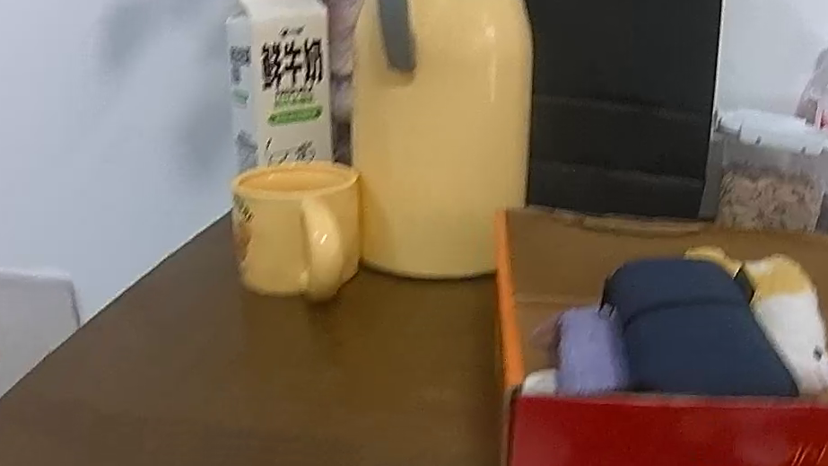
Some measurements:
Which has the larger depth value, the box at column 278, row 24 or the plush toy at column 786, row 303? The box
Tell me how wide the yellow mug is. 9.3 centimeters
